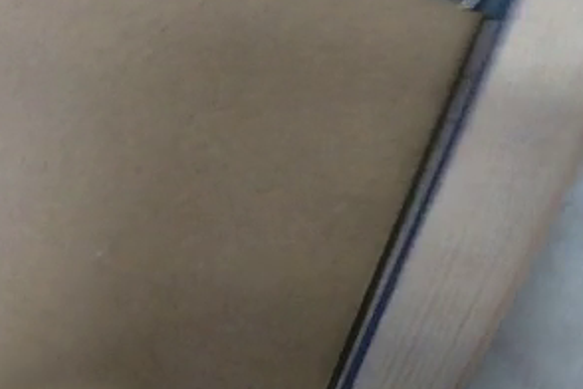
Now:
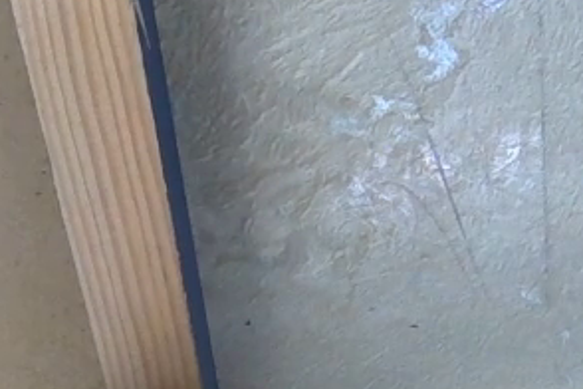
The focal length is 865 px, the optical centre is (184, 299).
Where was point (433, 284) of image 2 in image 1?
out of view
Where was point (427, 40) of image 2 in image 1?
out of view
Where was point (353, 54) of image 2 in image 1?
out of view
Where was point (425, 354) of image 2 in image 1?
out of view
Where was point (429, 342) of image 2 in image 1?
out of view
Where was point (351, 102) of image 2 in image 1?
out of view
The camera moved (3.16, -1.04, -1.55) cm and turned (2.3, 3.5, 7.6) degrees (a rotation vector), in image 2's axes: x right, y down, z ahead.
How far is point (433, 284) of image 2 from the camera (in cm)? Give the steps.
In image 1: out of view, so can't triangulate
Depth ≈ 14.3 cm
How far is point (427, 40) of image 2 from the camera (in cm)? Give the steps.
In image 1: out of view, so can't triangulate
Depth ≈ 12.4 cm
